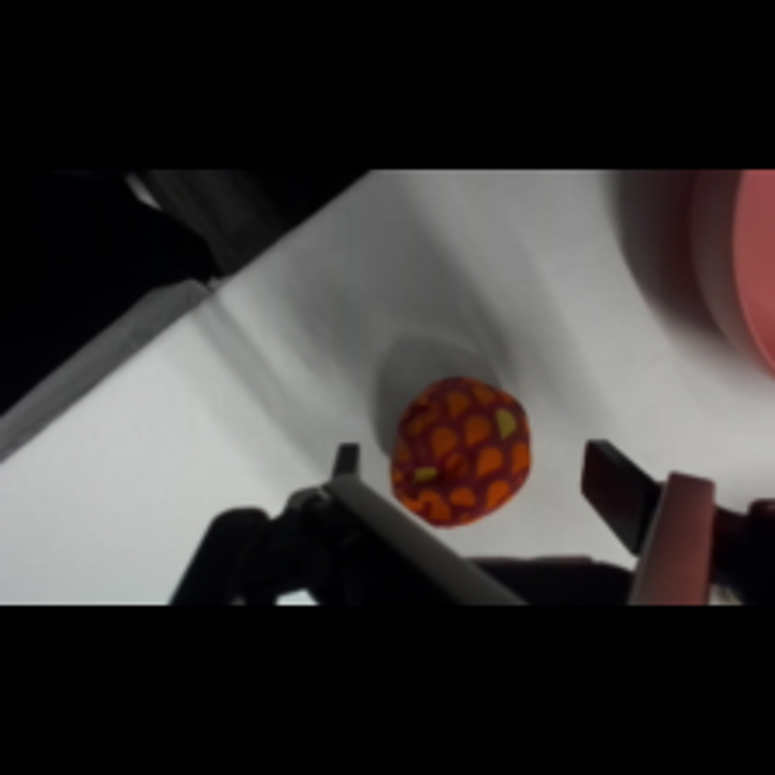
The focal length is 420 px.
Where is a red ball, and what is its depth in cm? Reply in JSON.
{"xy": [461, 451], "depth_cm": 17.4}
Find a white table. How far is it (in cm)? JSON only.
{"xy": [261, 399], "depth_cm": 22.3}
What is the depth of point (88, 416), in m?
0.232
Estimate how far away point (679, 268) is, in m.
0.192
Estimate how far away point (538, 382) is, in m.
0.212
